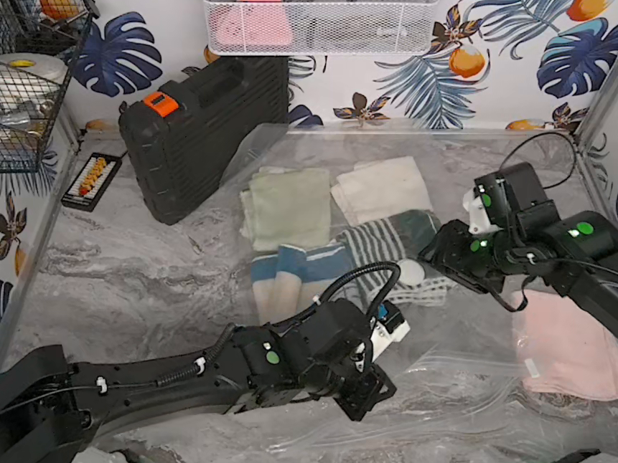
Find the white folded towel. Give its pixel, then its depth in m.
(375, 189), 1.118 m
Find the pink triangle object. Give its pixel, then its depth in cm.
(259, 17), 90.6 cm
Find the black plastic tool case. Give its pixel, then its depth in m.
(184, 137), 0.931 m
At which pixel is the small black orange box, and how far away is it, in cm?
(86, 190), 111.1 cm
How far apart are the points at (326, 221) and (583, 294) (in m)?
0.573
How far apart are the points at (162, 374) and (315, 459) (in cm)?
41.2
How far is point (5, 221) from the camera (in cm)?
101.3
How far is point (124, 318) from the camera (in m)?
0.956
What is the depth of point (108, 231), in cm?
107.0
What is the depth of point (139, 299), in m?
0.976
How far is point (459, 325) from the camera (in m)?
0.944
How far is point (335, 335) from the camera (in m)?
0.596
